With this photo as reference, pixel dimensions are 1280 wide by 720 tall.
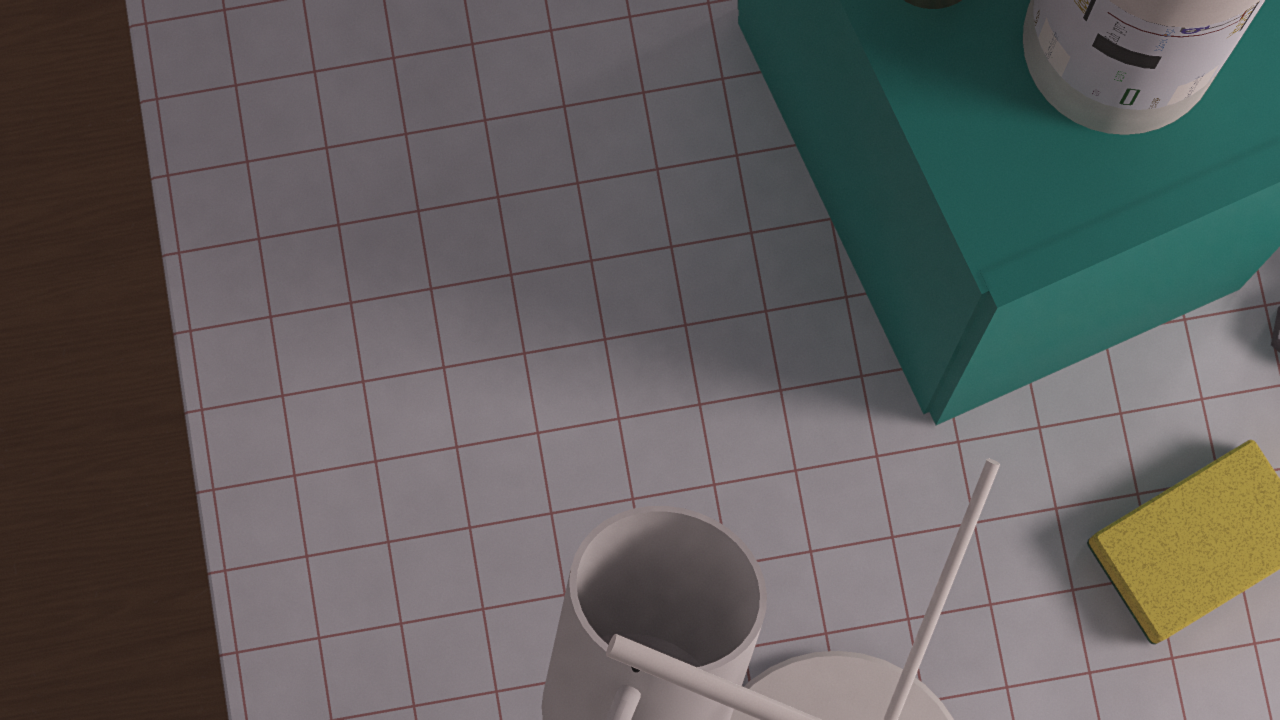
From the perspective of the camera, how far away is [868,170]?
1.325 m

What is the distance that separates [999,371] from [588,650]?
35.7cm

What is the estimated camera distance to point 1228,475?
1456mm

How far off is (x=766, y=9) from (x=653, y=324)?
197 mm

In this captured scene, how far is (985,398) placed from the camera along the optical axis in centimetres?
147.2

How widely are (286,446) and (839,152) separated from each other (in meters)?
0.357

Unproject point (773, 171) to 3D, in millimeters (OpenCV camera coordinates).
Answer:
(76, -107, 1522)

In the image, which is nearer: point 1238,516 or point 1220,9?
point 1220,9

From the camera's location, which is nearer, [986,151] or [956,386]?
[986,151]

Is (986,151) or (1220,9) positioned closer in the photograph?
(1220,9)

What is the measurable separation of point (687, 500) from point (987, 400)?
0.175 metres

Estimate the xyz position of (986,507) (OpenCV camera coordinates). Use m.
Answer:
(0.192, 0.082, 1.483)

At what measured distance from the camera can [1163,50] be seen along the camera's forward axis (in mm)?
1067

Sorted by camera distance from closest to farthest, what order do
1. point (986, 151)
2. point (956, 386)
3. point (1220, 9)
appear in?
point (1220, 9) → point (986, 151) → point (956, 386)

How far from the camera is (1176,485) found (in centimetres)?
145.6

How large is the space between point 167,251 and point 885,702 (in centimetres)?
47.6

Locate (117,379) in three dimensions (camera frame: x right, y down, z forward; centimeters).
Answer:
(-47.8, 1.8, 245.1)

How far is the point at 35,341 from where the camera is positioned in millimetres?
2459

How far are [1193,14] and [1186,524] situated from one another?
0.490m

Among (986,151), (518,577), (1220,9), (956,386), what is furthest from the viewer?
(518,577)

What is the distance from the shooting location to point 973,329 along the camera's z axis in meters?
1.254

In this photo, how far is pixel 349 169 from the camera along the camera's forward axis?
152.8cm

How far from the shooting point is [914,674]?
112.4 centimetres
